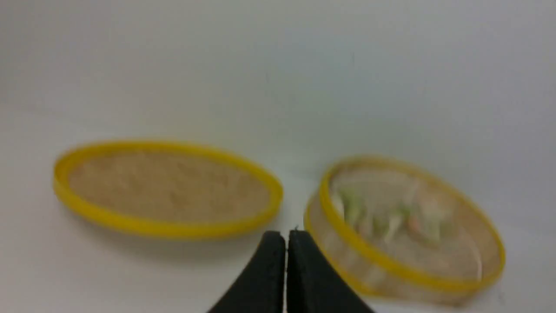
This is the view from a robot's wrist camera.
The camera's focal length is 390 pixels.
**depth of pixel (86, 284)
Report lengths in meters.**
0.363 meters

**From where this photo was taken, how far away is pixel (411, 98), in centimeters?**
57.5 centimeters

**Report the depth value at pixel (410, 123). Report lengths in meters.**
0.603 meters

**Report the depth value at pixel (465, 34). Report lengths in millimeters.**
516 millimeters

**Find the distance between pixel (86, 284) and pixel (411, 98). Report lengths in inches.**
18.6 inches

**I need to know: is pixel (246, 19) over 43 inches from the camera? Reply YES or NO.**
NO

